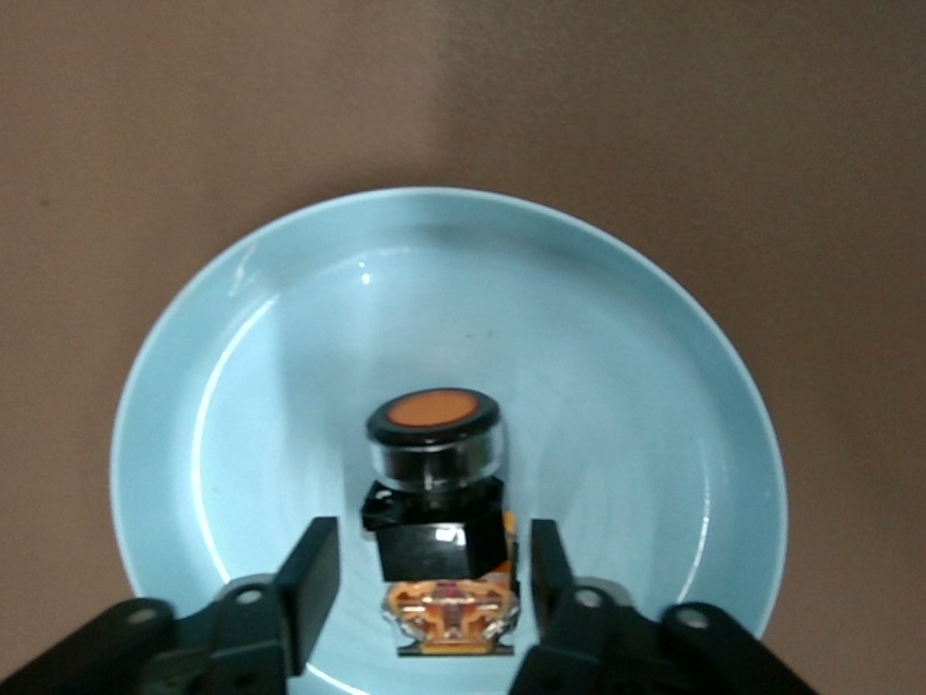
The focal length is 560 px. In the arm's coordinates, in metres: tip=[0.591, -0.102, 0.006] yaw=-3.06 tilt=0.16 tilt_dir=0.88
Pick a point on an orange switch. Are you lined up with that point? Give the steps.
Orange switch: at (437, 500)
Spot straight below the gripper: (432, 566)
Error right in the image ≈ 0.006 m
Error up in the image ≈ 0.031 m
Image right, in the arm's axes = (cos(yaw), sin(yaw)) = (cos(-3.06), sin(-3.06)) = (-0.997, -0.082)
Image up, in the arm's axes = (-sin(yaw), cos(yaw)) = (0.082, -0.997)
Move = error right · image right + error up · image up = 0.006 · (-0.997, -0.082) + 0.031 · (0.082, -0.997) = (-0.003, -0.031) m
Goal = tip + move = (0.591, -0.102) + (-0.003, -0.031) = (0.588, -0.133) m
Distance to move = √((-0.003)² + (-0.031)²) = 0.031 m
Lined up (within 0.02 m)? 0.031 ≥ 0.02, so no
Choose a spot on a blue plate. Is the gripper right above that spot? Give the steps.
Blue plate: at (216, 377)
Spot straight below the gripper: (432, 566)
Error right in the image ≈ -0.062 m
Error up in the image ≈ 0.056 m
Image right, in the arm's axes = (cos(yaw), sin(yaw)) = (cos(-3.06), sin(-3.06)) = (-0.997, -0.082)
Image up, in the arm's axes = (-sin(yaw), cos(yaw)) = (0.082, -0.997)
Move = error right · image right + error up · image up = -0.062 · (-0.997, -0.082) + 0.056 · (0.082, -0.997) = (0.066, -0.051) m
Goal = tip + move = (0.591, -0.102) + (0.066, -0.051) = (0.657, -0.153) m
Distance to move = √(0.066² + (-0.051)²) = 0.083 m
Lined up (within 0.02 m)? 0.083 ≥ 0.02, so no
